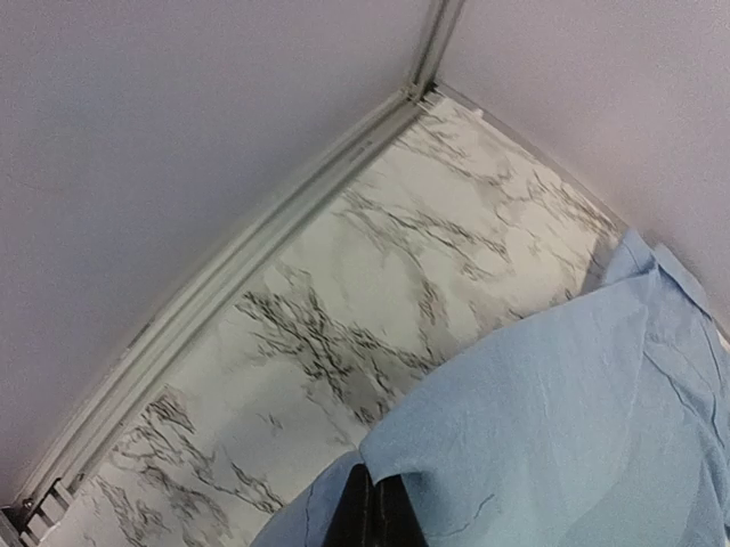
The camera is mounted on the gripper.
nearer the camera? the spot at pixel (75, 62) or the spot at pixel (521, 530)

The spot at pixel (75, 62)

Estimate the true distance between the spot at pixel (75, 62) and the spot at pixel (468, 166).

About 38.3 cm

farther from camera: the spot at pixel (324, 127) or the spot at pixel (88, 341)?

The spot at pixel (324, 127)

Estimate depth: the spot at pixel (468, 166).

About 41.4 cm

